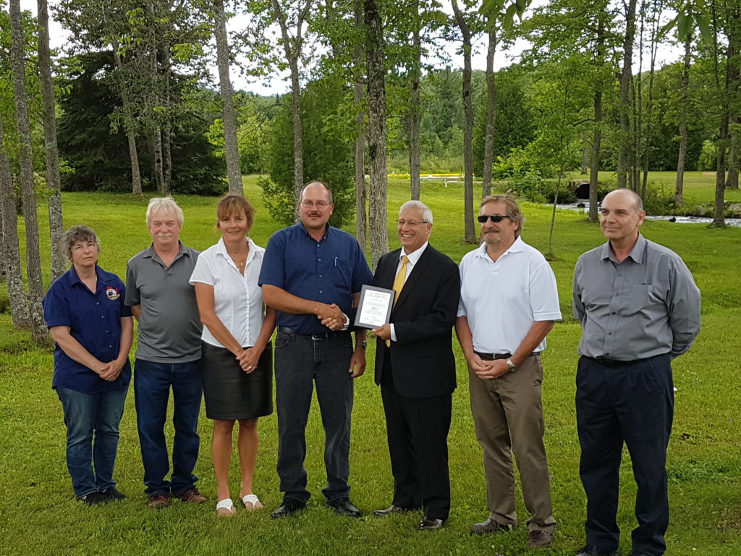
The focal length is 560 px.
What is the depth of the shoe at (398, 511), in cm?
303.7
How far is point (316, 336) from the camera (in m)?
2.96
